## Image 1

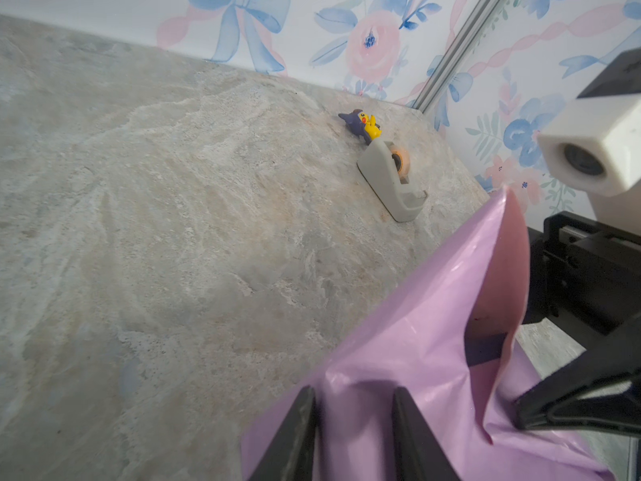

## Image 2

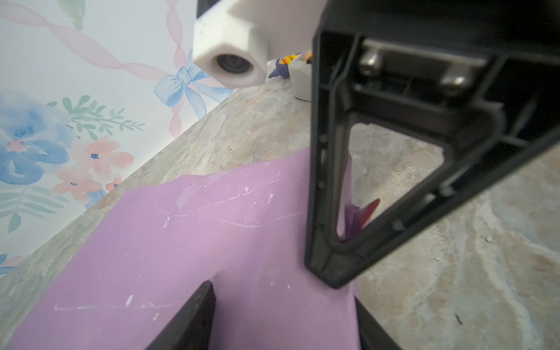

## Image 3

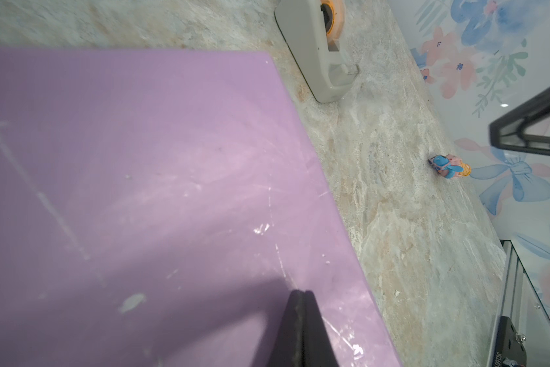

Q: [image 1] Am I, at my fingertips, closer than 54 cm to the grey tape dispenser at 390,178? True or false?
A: true
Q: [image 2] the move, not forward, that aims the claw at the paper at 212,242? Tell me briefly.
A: 3.6 cm left and 0.4 cm up to line up with the paper at 212,242.
